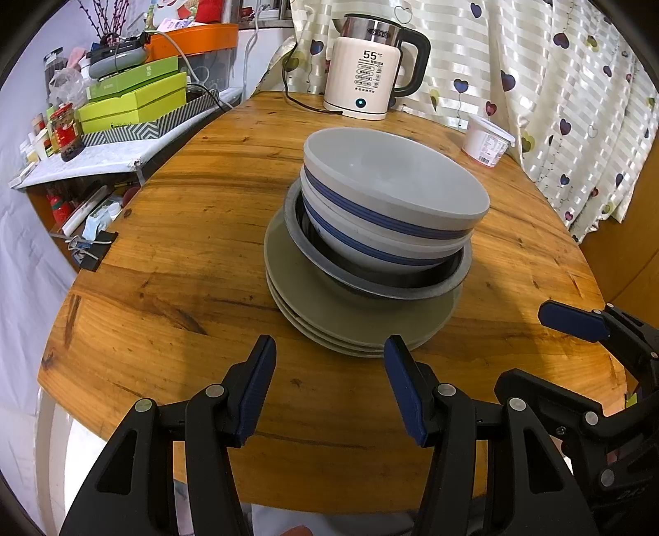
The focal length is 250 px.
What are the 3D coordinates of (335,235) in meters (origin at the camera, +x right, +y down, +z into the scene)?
(0.004, -0.020, 0.121)

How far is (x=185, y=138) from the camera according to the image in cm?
40.4

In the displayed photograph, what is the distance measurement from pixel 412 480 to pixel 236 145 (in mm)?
419

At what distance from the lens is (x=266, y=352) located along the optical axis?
0.102 metres

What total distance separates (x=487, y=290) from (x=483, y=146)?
37.2cm

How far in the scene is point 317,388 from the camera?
0.148 m

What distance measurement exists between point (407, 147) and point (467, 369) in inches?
6.87

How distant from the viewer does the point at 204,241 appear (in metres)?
0.204

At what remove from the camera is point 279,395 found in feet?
0.466

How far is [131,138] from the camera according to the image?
324 millimetres

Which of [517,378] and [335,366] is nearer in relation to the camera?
[517,378]

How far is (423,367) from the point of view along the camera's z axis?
0.092 m

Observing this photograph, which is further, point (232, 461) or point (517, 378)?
point (232, 461)

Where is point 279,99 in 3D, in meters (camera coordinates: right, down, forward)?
(-0.111, -0.413, 0.481)

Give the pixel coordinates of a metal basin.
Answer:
(370, 281)

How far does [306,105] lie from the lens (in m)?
0.427

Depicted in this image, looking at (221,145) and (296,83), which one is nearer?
(221,145)

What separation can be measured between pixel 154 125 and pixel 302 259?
0.407m

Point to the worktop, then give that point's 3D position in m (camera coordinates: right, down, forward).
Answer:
[173,263], at (-0.131, -0.011, 0.186)
